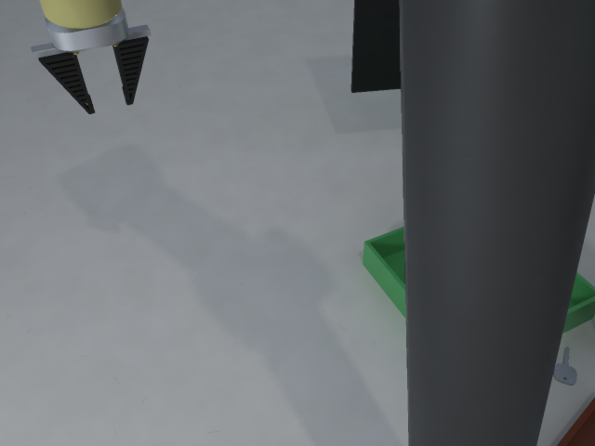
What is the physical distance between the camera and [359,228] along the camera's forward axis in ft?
2.851

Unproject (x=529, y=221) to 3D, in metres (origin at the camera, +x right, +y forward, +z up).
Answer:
(0.081, 0.188, 0.000)

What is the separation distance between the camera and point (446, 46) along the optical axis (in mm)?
164

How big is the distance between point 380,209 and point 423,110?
722mm

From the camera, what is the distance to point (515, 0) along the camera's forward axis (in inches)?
5.77

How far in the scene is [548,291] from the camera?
211 mm

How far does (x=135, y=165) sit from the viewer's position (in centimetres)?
101.6

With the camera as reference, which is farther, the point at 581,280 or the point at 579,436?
the point at 581,280

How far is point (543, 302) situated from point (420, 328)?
58 millimetres

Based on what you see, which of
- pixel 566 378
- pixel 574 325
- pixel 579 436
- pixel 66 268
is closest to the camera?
pixel 579 436

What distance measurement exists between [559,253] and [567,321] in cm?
56.0

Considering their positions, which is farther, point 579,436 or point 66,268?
point 66,268

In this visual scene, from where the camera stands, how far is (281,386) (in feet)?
2.181

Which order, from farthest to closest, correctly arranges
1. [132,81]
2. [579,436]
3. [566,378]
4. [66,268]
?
[66,268] > [566,378] > [579,436] > [132,81]

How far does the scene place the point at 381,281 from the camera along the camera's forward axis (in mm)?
766

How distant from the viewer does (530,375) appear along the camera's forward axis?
24.2 cm

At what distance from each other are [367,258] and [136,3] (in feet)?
4.137

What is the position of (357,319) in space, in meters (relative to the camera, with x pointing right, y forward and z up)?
(0.082, 0.736, -0.132)

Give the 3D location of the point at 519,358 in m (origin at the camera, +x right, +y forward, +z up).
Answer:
(0.096, 0.233, -0.059)

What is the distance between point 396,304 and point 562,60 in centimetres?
61.5

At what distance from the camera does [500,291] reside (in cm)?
20.9

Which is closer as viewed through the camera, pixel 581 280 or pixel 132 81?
pixel 132 81

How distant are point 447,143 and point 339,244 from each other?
66.3 centimetres
